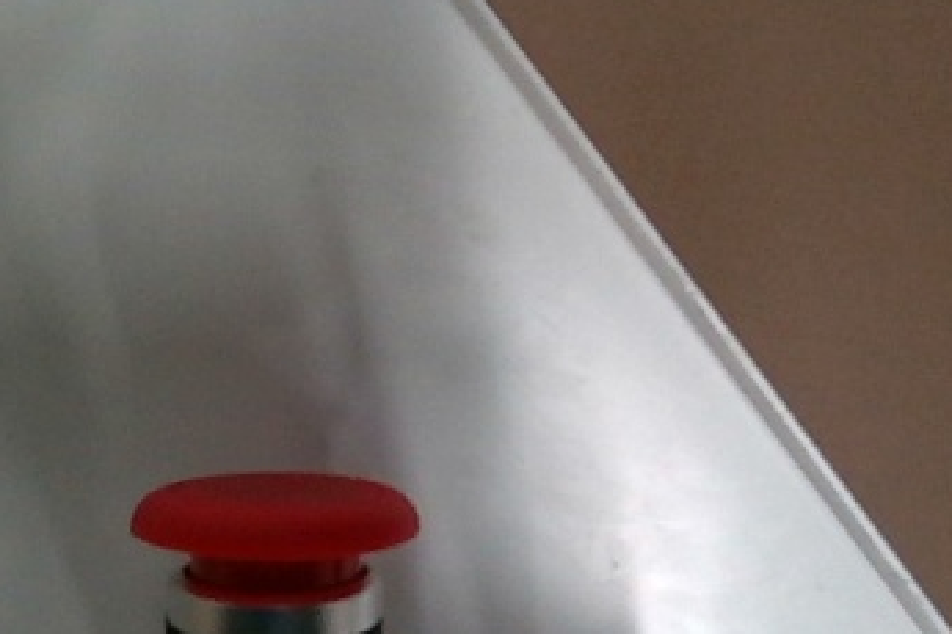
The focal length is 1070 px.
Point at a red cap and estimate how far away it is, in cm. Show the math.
Location: (285, 538)
Edge pixels: (136, 537), (412, 537)
Span in the image = 412 - 136 = 276 px
Real span: about 3.8 cm
Depth = focal length * real span / span in the image = 1070 * 3.8 / 276 = 14.7 cm
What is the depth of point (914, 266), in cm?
30.7
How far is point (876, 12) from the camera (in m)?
0.305
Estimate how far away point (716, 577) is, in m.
0.181
